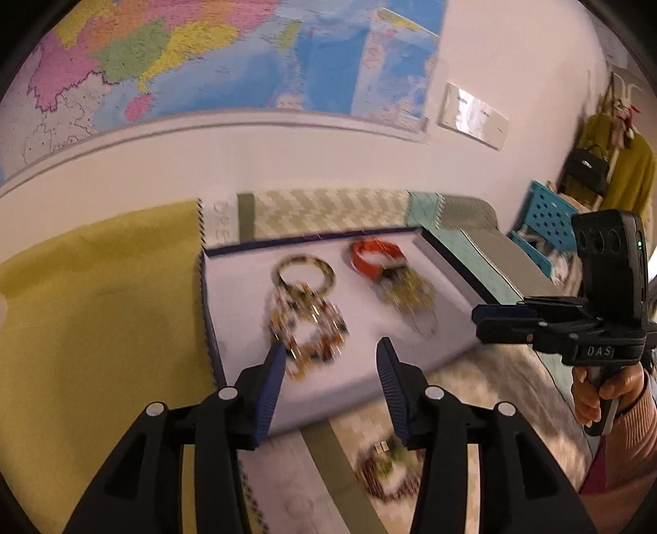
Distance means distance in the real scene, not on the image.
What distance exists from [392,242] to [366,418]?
0.790ft

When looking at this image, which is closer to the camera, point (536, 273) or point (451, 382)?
point (451, 382)

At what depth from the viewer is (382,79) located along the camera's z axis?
0.267 meters

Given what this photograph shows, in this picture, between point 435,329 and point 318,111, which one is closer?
point 435,329

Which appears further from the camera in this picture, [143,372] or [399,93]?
[399,93]

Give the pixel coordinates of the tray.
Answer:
[212,321]

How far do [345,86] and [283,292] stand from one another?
28.0 cm

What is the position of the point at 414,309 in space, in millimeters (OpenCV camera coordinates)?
(91, 28, 260)

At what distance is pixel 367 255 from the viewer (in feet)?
1.034

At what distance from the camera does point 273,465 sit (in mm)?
134

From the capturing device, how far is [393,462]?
0.147 metres

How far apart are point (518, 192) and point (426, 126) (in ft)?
1.771

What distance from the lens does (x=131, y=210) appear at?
0.799ft

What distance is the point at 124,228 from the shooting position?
0.766 ft

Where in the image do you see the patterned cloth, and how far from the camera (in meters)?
[223, 224], 0.301 meters

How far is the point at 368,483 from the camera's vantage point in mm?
133

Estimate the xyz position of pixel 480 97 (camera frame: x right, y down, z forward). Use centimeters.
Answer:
(30.2, -37.4, 33.3)

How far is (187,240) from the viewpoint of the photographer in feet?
0.934
